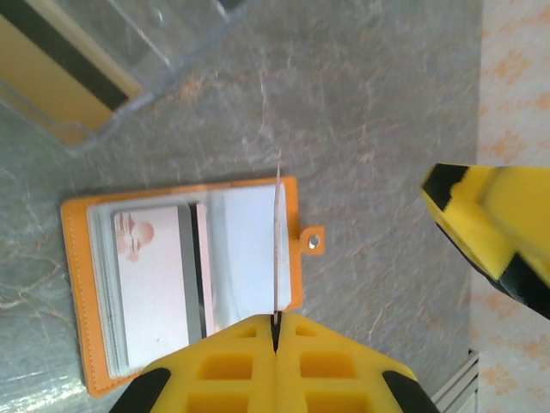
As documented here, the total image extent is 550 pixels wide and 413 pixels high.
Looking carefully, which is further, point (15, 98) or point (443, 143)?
point (443, 143)

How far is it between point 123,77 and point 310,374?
0.422ft

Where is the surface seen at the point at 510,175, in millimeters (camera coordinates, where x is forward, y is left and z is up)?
(101, -72, 10)

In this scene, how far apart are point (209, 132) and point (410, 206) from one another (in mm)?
298

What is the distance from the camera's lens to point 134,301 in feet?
0.598

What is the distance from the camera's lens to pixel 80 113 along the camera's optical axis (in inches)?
5.88

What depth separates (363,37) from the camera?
337 millimetres

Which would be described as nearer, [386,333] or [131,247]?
[131,247]

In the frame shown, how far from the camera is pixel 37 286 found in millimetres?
161

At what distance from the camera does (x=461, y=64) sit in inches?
20.35

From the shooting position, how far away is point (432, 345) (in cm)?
49.3

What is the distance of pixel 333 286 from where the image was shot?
1.052ft

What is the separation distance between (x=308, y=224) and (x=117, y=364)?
17.5cm

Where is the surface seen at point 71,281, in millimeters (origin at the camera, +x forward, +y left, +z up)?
(167, 99, -37)

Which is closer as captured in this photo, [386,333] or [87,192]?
[87,192]

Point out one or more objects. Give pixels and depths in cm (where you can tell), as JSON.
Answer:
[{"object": "white credit card", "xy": [155, 283], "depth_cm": 19.0}, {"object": "thin pale credit card", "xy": [276, 249]}]

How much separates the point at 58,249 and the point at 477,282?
2.180ft

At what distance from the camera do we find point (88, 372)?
0.567 feet
